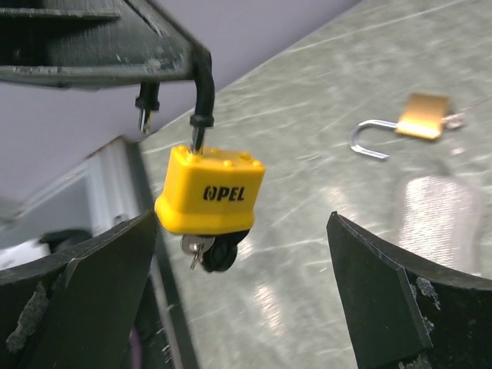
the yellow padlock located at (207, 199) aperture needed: 0.04 m
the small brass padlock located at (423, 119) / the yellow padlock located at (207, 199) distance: 0.39 m
